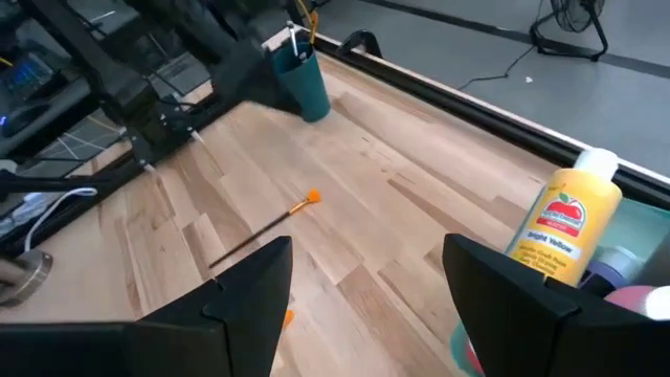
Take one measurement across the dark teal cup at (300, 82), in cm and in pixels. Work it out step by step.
Physical span: about 12.8 cm
Opposite edges: (289, 43), (312, 121)
Apparent span = sqrt((312 - 289)^2 + (121 - 43)^2) = 81 px
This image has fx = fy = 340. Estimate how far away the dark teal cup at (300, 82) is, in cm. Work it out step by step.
Depth = focal length * physical span / apparent span = 340 * 12.8 / 81 = 53.7 cm
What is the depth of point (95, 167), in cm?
73.0
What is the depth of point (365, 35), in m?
0.64
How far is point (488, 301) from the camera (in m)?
0.08
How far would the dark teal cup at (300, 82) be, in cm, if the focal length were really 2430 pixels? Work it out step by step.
Depth = focal length * physical span / apparent span = 2430 * 12.8 / 81 = 384.0 cm
